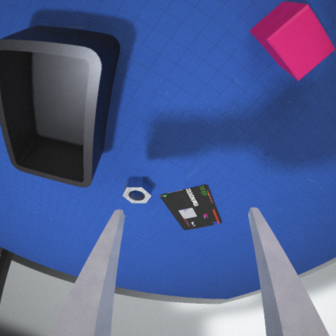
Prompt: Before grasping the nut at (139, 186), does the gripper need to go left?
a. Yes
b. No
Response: a

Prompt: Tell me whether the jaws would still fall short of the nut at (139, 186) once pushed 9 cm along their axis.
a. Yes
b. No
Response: b

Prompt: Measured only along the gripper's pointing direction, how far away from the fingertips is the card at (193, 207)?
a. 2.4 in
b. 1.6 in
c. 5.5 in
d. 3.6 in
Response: a

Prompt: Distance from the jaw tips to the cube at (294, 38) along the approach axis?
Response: 0.8 in

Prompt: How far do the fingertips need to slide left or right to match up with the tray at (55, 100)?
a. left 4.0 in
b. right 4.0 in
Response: a

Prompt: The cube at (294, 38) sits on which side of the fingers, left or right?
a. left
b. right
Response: b

